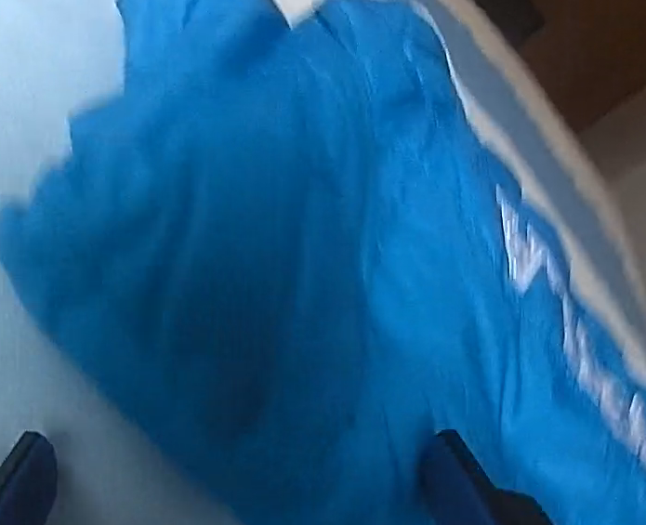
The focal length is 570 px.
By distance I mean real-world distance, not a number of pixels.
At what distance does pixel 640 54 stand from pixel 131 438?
2.933 meters

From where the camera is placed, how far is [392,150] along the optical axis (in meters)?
0.177

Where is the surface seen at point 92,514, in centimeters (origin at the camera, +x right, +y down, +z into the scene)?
(-4.4, 5.0, 9.7)

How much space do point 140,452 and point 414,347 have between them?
75 mm

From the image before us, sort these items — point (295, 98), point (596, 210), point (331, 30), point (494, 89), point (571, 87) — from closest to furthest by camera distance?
1. point (295, 98)
2. point (331, 30)
3. point (494, 89)
4. point (596, 210)
5. point (571, 87)

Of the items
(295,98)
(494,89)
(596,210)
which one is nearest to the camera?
(295,98)

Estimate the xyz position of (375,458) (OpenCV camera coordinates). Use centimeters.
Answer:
(1.3, 4.6, 12.9)

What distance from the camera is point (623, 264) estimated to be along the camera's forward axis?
3.049ft

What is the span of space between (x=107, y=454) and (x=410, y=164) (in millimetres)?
125

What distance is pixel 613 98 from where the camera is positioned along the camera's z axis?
8.191 feet

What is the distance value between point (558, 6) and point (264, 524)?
275.2cm

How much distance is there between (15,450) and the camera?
8.5cm

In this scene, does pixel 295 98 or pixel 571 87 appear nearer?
pixel 295 98

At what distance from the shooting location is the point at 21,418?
0.098m

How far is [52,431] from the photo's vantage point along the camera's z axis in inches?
4.00

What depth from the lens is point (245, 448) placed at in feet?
0.387

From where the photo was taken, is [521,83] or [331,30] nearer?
[331,30]

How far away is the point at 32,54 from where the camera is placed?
0.516 feet

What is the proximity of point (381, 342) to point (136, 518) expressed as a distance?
0.244 ft

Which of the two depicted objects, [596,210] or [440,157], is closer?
[440,157]

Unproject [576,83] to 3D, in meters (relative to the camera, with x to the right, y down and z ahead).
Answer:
(1.265, -0.880, 2.507)

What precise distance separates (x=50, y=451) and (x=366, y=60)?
0.506ft

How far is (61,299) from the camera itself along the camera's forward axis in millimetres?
108
